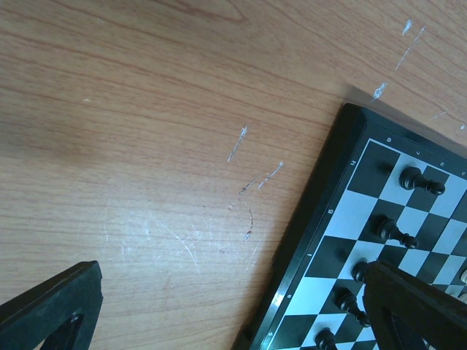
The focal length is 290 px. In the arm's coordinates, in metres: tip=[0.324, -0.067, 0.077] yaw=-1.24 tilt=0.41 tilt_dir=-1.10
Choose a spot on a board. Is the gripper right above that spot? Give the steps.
Board: at (354, 189)
Spot straight below the gripper: (184, 200)
Offset right in the picture ≈ 0.100 m
Offset up in the picture ≈ -0.005 m (measured parallel to the ground, though from here the point appears above the landing spot)
Picture right, in the arm's axes = (cos(yaw), sin(yaw)) = (cos(-1.24), sin(-1.24)) = (0.325, -0.946)
Picture up, in the arm's axes = (-sin(yaw), cos(yaw)) = (0.946, 0.325)
Move = offset right * picture right + offset up * picture up = 0.100 * (0.325, -0.946) + (-0.005) * (0.946, 0.325) = (0.028, -0.096) m
Goal = tip + move = (0.324, -0.067) + (0.028, -0.096) = (0.352, -0.163) m
Length of the move = sqrt(0.028^2 + (-0.096)^2) = 0.100 m
Lined up (within 0.02 m)? 0.100 >= 0.02, so no
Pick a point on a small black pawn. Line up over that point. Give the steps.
Small black pawn: at (388, 231)
Spot straight below the gripper: (184, 200)
Offset right in the picture ≈ 0.131 m
Offset up in the picture ≈ -0.038 m
Picture right, in the arm's axes = (cos(yaw), sin(yaw)) = (cos(-1.24), sin(-1.24)) = (0.325, -0.946)
Picture up, in the arm's axes = (-sin(yaw), cos(yaw)) = (0.946, 0.325)
Move = offset right * picture right + offset up * picture up = 0.131 * (0.325, -0.946) + (-0.038) * (0.946, 0.325) = (0.007, -0.136) m
Goal = tip + move = (0.324, -0.067) + (0.007, -0.136) = (0.331, -0.203) m
Length of the move = sqrt(0.007^2 + (-0.136)^2) = 0.136 m
Lined up already (within 0.02 m)? 0.136 >= 0.02, so no
